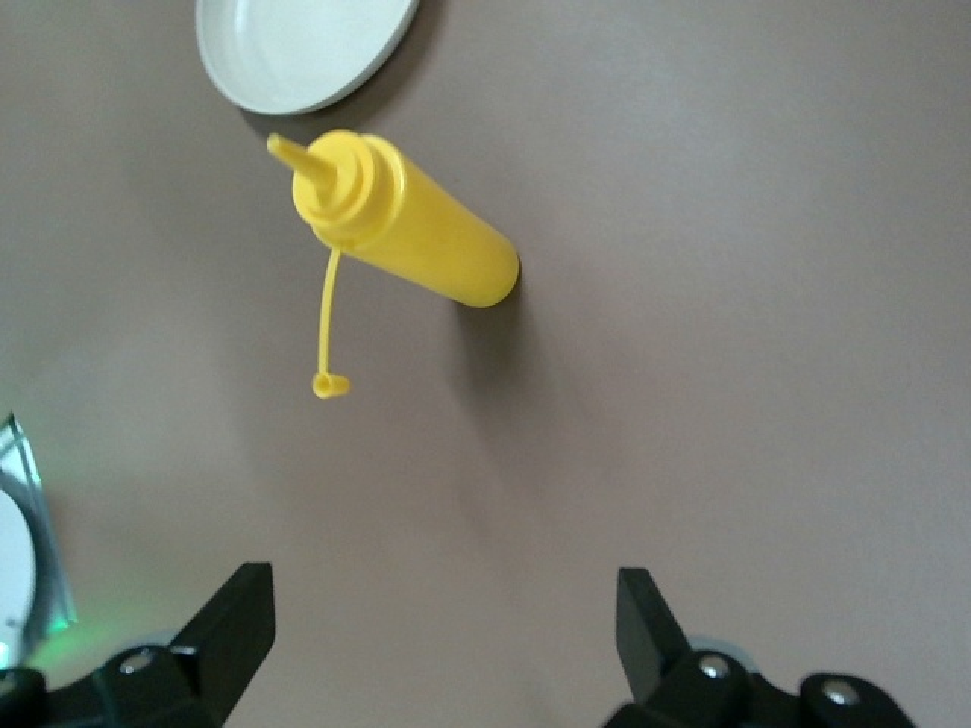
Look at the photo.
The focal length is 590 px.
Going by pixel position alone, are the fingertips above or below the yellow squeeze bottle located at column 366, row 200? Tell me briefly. The fingertips appear below the yellow squeeze bottle located at column 366, row 200 in the image.
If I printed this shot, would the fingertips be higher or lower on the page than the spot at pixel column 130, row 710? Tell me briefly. In the shot, the fingertips appear higher than the spot at pixel column 130, row 710.
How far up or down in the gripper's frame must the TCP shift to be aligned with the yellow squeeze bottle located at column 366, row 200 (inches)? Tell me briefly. It's 4.5 inches up in the gripper's frame.
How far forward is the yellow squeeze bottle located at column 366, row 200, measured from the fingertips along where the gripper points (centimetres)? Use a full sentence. Projected onto the approach axis, the distance from the fingertips to the yellow squeeze bottle located at column 366, row 200 comes to 6.6 centimetres.
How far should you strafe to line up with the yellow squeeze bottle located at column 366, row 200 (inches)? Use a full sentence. The off-center distance of the yellow squeeze bottle located at column 366, row 200 from the gripper centerline is 1.3 inches to the left.
